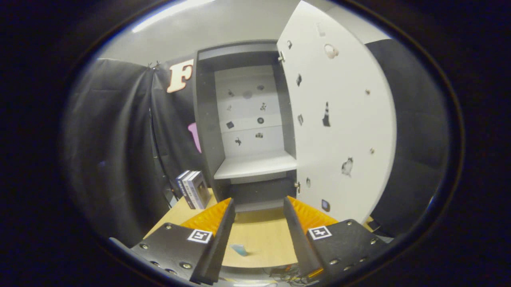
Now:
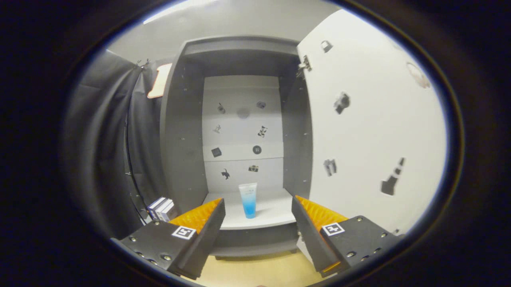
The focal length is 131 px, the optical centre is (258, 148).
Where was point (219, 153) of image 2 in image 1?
[232, 125]
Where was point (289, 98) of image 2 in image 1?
[279, 80]
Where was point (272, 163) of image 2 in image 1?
[273, 130]
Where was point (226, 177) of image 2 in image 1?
[238, 143]
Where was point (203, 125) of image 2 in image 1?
[218, 106]
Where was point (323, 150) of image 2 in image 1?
[296, 110]
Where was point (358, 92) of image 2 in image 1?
[304, 71]
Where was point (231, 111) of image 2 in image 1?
[238, 94]
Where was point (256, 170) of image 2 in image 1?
[261, 136]
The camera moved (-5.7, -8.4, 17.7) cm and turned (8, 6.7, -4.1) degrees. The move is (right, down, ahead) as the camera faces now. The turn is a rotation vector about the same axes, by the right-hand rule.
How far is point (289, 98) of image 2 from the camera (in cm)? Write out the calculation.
Same point in image 1: (279, 80)
Lens distortion: too large to triangulate
Depth ~ 45.0 cm
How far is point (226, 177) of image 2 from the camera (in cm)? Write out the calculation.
Same point in image 1: (238, 143)
Lens distortion: too large to triangulate
Depth ~ 53.9 cm
